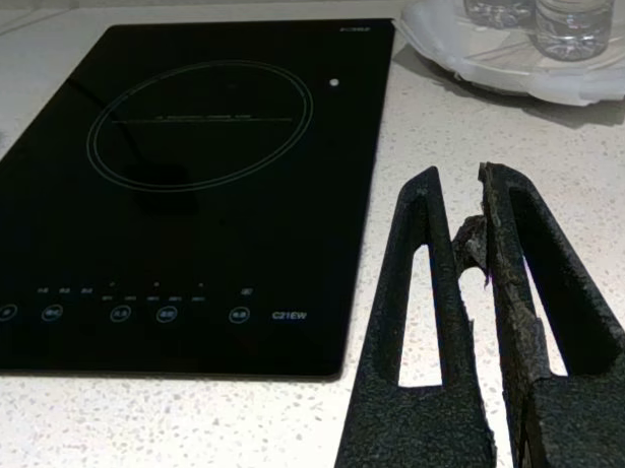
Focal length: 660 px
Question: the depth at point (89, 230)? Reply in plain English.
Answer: Point (89, 230) sits 50.3 cm from the camera.

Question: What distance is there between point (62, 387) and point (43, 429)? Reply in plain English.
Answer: The actual distance between point (62, 387) and point (43, 429) is close to 2.6 cm.

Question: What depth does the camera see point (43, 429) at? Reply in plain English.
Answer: In camera coordinates, point (43, 429) has a depth of 39.4 cm.

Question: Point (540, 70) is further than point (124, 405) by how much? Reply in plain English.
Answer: The distance from the camera to point (540, 70) exceeds that to point (124, 405) by 12.0 cm.

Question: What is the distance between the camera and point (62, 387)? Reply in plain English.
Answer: Point (62, 387) is at a depth of 41.2 cm.

